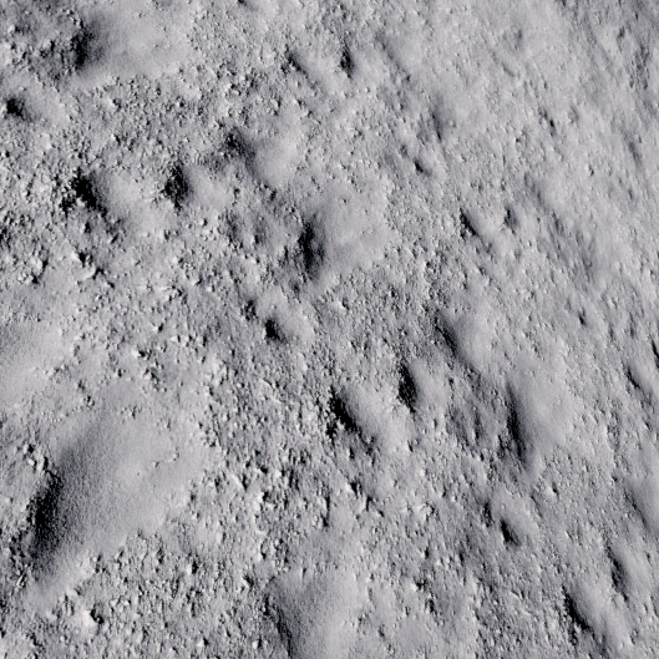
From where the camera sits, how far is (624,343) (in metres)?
7.58

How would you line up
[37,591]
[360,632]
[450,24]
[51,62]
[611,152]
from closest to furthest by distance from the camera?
[37,591] < [360,632] < [51,62] < [450,24] < [611,152]

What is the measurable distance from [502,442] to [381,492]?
6.95ft

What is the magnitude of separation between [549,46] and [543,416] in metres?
9.19

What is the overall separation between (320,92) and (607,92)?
325 inches

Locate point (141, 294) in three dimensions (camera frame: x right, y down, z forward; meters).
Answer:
(-2.18, -0.42, 4.62)

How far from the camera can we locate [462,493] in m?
5.38

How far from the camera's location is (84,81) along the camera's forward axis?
203 inches

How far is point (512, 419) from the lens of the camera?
20.0 feet

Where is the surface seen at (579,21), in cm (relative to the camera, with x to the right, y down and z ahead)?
(679, -836, 1027)

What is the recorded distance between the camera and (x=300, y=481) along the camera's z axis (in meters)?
4.67

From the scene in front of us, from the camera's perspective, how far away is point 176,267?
16.0 ft

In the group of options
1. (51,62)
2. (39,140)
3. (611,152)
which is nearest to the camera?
(39,140)

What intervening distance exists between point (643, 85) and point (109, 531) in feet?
50.6

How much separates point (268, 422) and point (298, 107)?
16.3 ft

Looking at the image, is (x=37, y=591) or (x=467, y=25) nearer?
(x=37, y=591)

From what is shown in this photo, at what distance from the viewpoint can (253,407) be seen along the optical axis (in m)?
4.72

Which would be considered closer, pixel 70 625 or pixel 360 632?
pixel 70 625

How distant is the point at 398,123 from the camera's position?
6999 mm

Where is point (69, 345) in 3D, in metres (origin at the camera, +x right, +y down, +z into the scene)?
(-2.72, 0.16, 4.21)

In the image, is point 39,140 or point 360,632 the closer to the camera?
point 360,632

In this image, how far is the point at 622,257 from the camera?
328 inches

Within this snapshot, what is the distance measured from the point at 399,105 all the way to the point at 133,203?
16.6 feet
